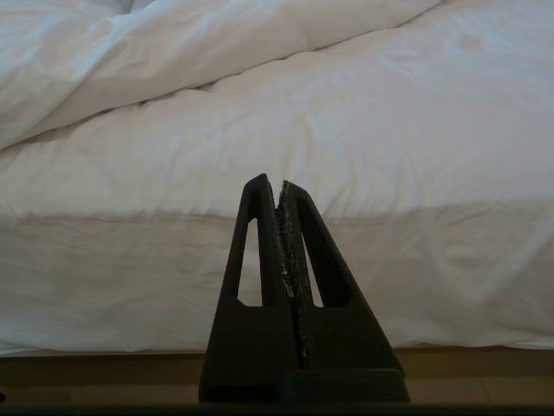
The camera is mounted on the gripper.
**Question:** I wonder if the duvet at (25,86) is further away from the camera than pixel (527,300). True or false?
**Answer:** False.

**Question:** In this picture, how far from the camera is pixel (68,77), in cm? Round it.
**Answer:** 36 centimeters.

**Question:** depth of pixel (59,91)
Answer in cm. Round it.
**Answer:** 35 centimeters.

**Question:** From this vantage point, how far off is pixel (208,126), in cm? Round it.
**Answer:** 41 centimeters.

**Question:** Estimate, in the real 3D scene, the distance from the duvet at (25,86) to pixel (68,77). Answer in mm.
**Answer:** 41 millimeters.

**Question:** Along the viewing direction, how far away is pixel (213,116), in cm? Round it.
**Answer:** 42 centimeters.

